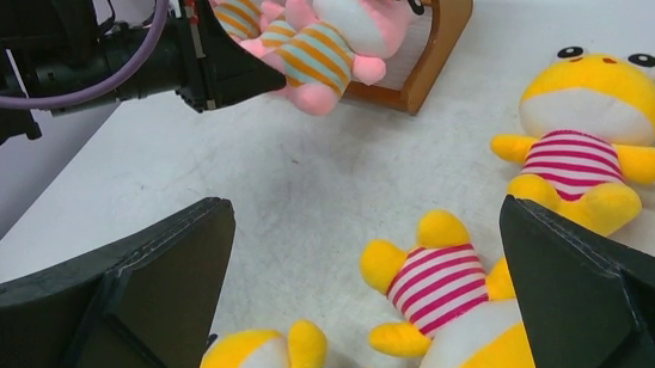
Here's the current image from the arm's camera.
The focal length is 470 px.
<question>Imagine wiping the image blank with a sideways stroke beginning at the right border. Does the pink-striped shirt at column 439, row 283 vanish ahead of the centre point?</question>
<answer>yes</answer>
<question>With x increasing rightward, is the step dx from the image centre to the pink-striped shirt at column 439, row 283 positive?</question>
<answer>yes</answer>
